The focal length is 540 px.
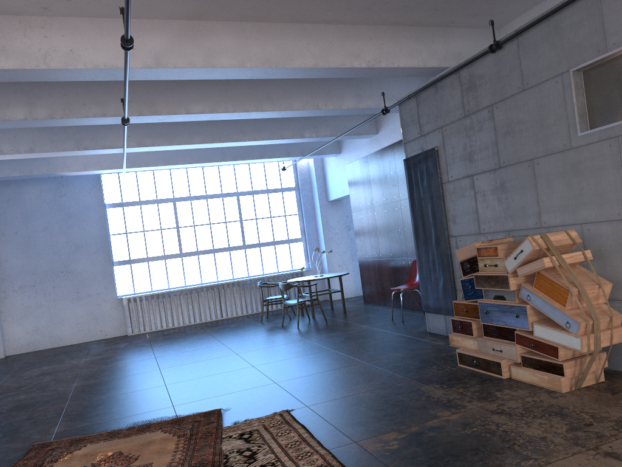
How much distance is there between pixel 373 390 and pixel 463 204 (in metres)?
2.66

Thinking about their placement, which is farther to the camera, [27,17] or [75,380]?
[75,380]

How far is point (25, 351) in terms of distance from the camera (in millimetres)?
11401

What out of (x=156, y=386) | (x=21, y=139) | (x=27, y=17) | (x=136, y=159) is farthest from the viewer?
(x=136, y=159)

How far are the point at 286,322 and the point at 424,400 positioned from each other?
627cm

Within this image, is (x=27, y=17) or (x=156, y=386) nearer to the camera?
(x=27, y=17)

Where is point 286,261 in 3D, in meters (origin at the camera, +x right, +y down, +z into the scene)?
(-1.21, 0.40, 13.69)

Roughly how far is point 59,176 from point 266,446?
9.99 m

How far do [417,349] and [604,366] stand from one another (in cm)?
257

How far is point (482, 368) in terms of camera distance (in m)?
5.28

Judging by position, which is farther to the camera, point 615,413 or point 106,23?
point 106,23

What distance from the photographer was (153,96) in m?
7.23

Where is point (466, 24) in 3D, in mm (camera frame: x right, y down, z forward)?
(1670, -2788, 6803)

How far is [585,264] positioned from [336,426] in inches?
107

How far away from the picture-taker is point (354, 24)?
6329 millimetres

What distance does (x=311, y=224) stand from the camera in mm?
13853

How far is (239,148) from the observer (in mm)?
11627

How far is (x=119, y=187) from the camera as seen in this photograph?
1232 centimetres

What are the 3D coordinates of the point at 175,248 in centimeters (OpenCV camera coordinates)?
(-374, 7, 1272)

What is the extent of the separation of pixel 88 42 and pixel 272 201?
332 inches

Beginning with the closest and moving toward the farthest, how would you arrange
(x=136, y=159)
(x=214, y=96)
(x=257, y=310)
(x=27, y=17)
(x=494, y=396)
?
(x=494, y=396) → (x=27, y=17) → (x=214, y=96) → (x=136, y=159) → (x=257, y=310)

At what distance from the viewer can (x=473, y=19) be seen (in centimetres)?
665

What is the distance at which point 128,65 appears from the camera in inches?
186
